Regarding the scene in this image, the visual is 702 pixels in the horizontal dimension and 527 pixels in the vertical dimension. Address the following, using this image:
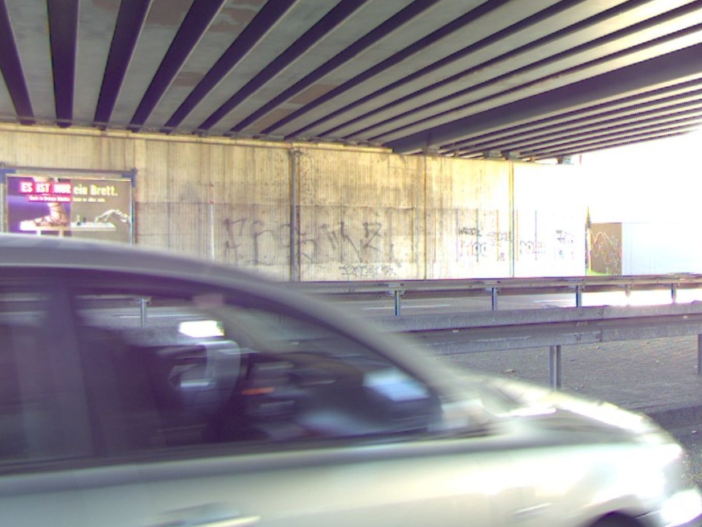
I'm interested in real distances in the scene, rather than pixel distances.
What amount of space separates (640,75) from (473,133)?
1033 centimetres

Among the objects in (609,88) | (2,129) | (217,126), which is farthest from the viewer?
(217,126)

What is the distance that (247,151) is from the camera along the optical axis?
1057 inches

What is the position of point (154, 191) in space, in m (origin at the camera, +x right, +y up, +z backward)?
(-6.23, 2.22, -25.43)

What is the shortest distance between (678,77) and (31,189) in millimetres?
18274

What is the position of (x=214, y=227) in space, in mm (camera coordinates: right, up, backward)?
(-4493, 1155, -26379)

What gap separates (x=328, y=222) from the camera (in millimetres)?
28362

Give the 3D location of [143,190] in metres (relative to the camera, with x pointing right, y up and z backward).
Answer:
(-6.52, 2.23, -25.27)

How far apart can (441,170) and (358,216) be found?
4027mm

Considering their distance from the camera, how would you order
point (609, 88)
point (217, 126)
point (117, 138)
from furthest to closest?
1. point (217, 126)
2. point (117, 138)
3. point (609, 88)

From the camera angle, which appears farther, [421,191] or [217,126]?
[421,191]

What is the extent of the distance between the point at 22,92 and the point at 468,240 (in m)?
16.7

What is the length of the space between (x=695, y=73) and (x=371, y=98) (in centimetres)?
829

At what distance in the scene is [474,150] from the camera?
3574 cm

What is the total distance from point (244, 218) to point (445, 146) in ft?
35.5

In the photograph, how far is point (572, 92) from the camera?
72.3ft

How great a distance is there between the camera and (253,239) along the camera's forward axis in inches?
1064

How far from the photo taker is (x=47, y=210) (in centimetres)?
2392

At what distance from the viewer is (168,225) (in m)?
25.7

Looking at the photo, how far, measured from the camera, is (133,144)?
25.1 m

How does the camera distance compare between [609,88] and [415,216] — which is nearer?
[609,88]

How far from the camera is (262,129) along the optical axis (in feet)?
91.0

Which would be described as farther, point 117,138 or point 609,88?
point 117,138
